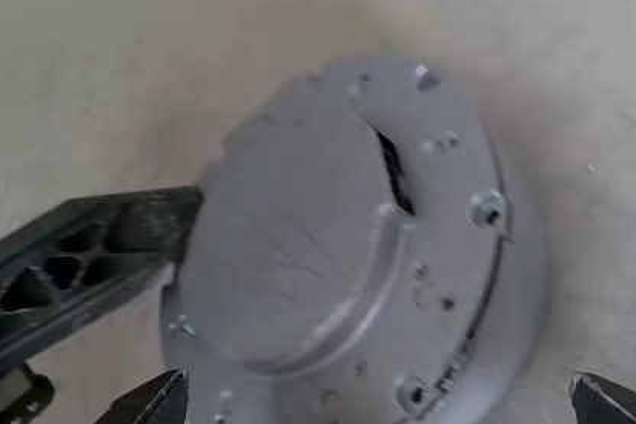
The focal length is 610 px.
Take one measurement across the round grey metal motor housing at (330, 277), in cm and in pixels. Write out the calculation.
Actual size ≈ 9.0 cm
Opposite edges: (165, 352), (523, 191)
Size in pixels = √((523 − 165)² + (352 − 191)²) = 393 px
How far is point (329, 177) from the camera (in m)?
0.125
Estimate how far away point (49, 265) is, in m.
0.134
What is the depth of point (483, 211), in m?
0.109
